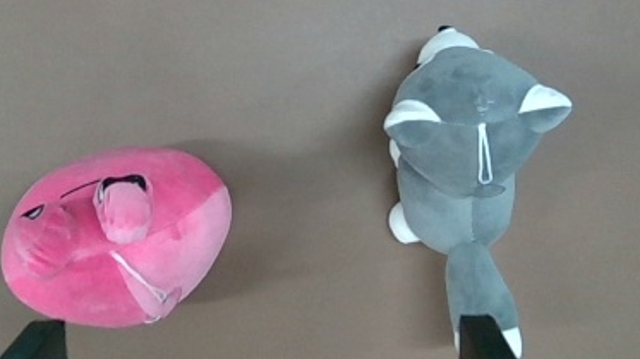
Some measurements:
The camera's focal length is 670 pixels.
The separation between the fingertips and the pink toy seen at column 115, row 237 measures 0.319 meters.
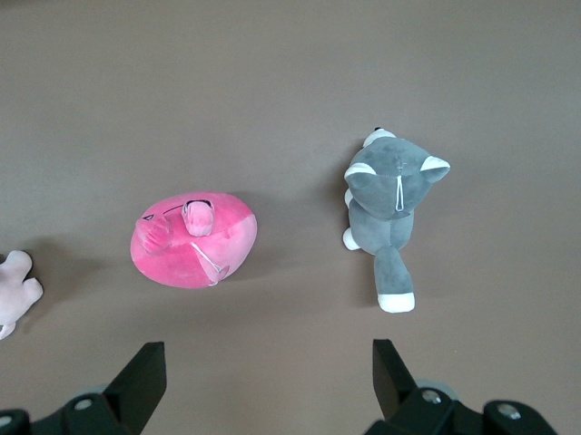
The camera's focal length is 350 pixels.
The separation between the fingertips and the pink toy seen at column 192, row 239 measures 0.323 meters.
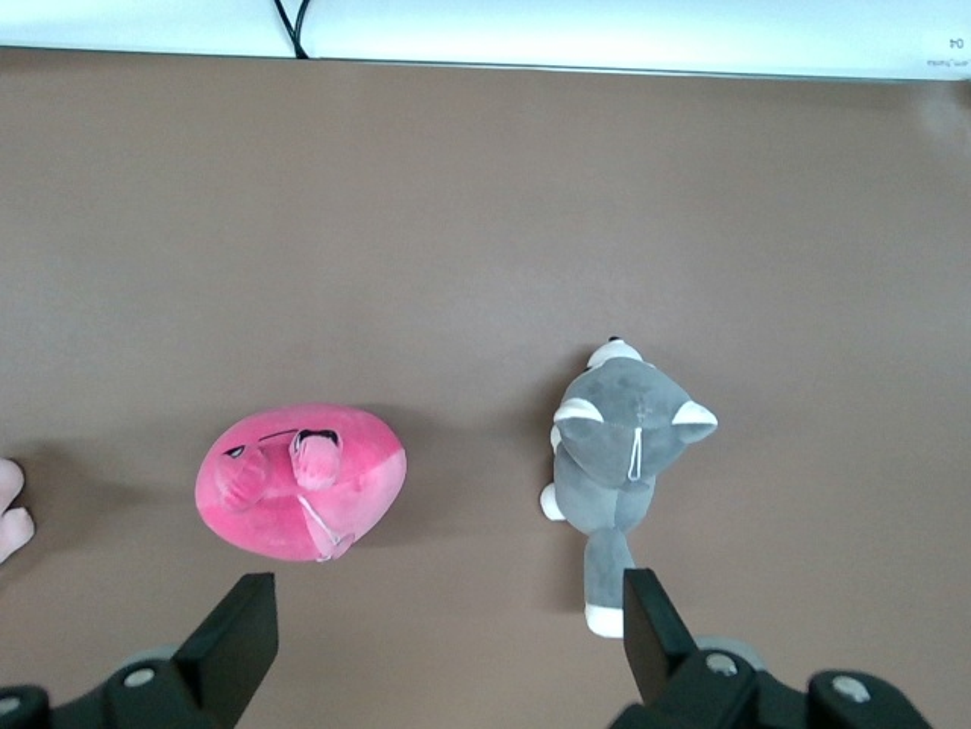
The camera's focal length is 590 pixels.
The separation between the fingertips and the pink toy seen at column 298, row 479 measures 0.321 meters.
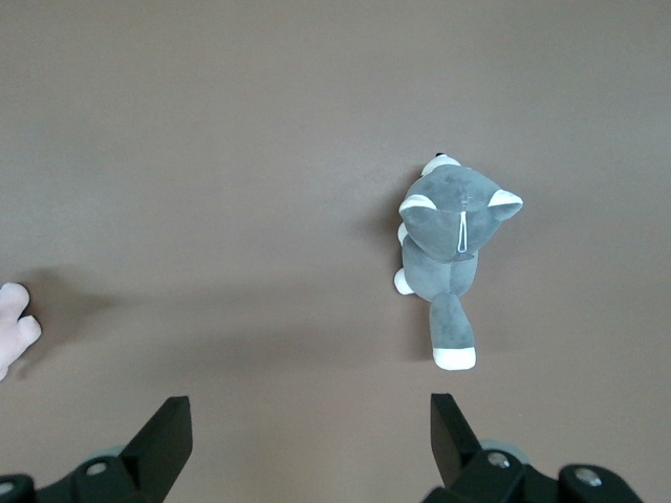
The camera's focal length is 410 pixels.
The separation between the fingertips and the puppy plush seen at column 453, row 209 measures 0.336 meters.
